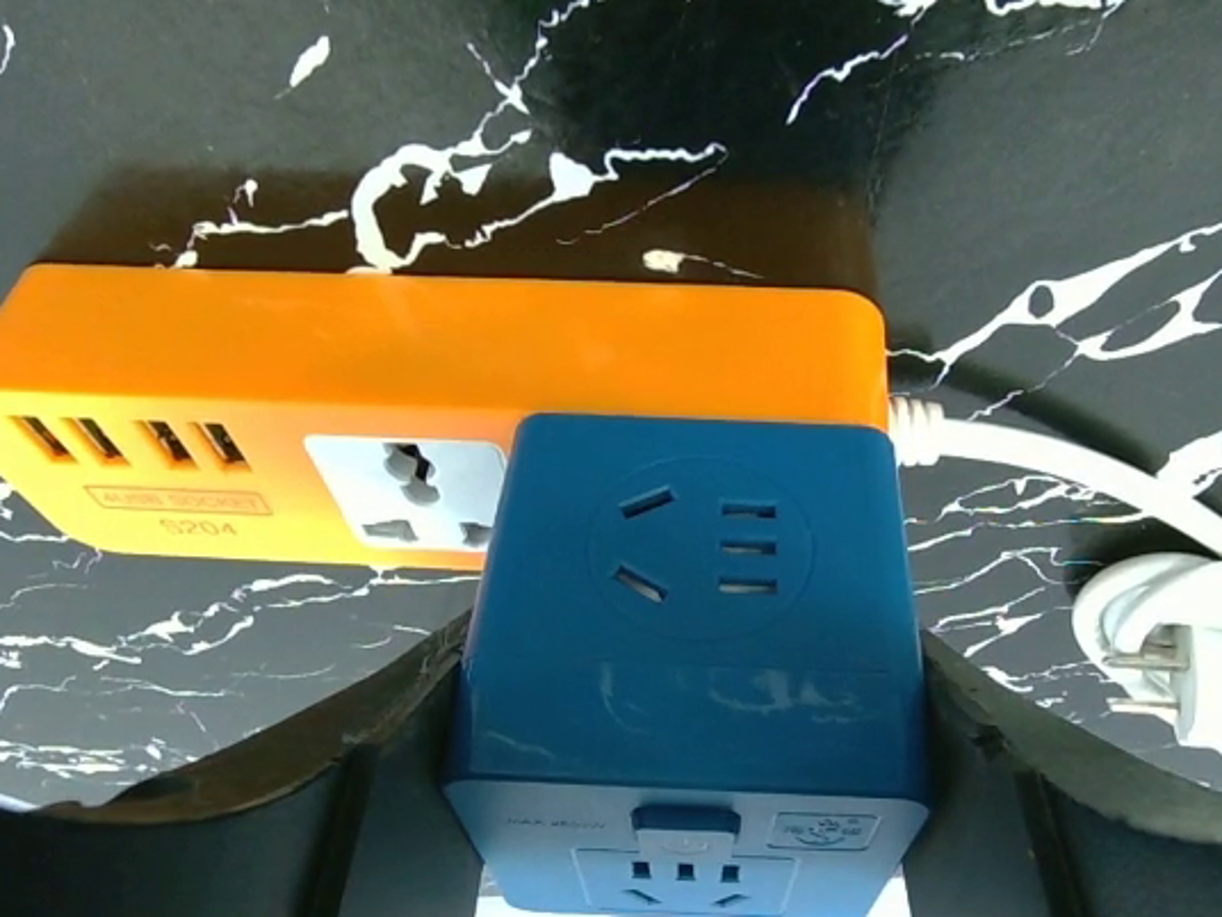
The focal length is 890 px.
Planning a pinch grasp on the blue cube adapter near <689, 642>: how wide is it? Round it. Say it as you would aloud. six centimetres
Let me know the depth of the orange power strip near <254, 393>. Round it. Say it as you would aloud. fourteen centimetres
